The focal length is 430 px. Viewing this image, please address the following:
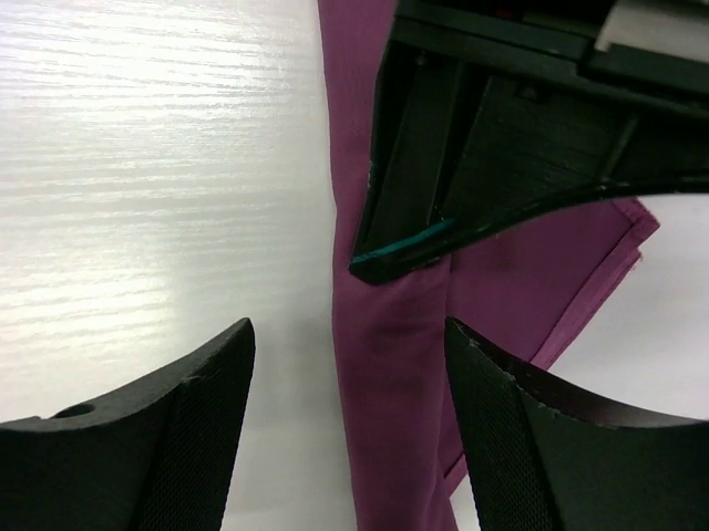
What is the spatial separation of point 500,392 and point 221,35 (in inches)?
5.77

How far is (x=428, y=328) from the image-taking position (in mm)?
159

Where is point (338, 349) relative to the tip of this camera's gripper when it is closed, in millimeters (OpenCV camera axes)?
(-3, 10, 13)

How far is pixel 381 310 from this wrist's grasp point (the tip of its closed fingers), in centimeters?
1.4

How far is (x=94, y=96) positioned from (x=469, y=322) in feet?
0.543

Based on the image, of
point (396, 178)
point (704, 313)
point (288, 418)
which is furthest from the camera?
point (704, 313)

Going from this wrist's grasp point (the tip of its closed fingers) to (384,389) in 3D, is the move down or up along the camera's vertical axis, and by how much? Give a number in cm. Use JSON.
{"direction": "down", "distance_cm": 2.5}

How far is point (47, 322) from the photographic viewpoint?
149mm

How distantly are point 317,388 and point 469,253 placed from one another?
0.084m

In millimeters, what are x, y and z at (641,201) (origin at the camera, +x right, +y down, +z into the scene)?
(138, -31, 204)

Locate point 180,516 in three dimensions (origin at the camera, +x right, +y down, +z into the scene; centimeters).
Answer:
(-3.4, 4.9, 8.5)

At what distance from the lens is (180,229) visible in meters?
0.157

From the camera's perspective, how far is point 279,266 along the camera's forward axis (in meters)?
0.167

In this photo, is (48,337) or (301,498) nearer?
(48,337)

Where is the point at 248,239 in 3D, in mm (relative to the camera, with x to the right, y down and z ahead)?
(-39, -10, 163)

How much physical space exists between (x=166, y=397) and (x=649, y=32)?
11.4 centimetres

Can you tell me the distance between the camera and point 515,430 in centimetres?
8.4

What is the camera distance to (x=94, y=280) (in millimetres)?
152

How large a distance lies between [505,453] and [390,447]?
0.270ft

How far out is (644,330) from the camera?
213 mm

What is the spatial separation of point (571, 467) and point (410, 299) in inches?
3.64

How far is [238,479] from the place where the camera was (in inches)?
6.82

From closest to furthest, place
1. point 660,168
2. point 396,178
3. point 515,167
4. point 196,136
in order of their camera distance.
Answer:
point 660,168
point 515,167
point 396,178
point 196,136

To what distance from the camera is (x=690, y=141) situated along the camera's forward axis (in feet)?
0.279

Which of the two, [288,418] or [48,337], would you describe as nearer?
[48,337]

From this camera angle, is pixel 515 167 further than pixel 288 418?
No

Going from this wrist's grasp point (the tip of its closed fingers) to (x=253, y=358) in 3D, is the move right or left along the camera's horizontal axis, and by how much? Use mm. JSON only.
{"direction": "left", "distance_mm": 31}
